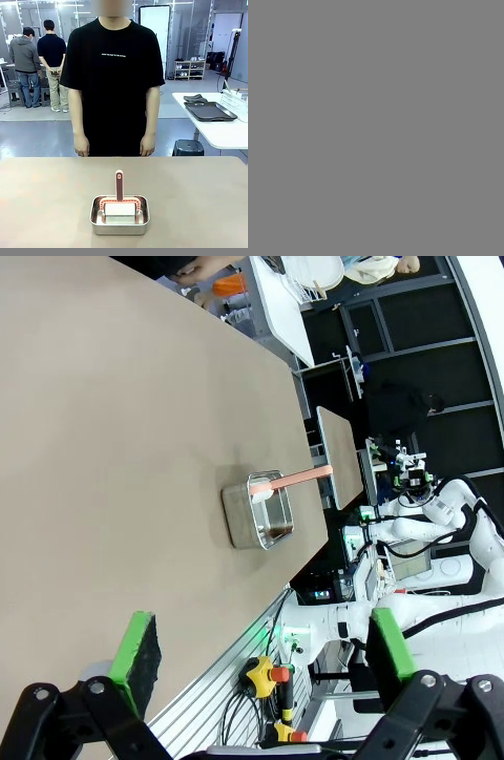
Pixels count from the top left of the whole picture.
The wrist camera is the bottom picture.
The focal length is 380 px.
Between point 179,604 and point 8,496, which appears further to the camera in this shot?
point 179,604

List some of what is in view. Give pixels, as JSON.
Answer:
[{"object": "pan", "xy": [259, 514]}]

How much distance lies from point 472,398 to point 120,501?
4830mm

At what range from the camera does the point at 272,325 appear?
3.795ft

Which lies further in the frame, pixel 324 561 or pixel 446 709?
pixel 324 561

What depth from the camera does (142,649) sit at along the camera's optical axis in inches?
4.85

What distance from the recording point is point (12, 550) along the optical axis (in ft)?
0.89

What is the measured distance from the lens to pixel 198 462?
1.886ft

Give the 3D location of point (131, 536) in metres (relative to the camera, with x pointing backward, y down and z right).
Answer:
(-0.412, 0.032, -0.136)

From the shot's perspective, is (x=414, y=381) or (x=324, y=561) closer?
(x=324, y=561)

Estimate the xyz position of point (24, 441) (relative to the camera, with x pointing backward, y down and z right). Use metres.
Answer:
(-0.299, -0.061, -0.205)

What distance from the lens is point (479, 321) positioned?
368.0 cm

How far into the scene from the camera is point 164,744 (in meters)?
0.56

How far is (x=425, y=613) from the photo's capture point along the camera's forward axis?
0.88 m

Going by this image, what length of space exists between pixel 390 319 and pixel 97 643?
4.92 meters

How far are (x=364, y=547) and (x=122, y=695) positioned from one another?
2.22 meters

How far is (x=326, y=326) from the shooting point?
4346 millimetres

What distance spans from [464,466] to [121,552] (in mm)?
4826
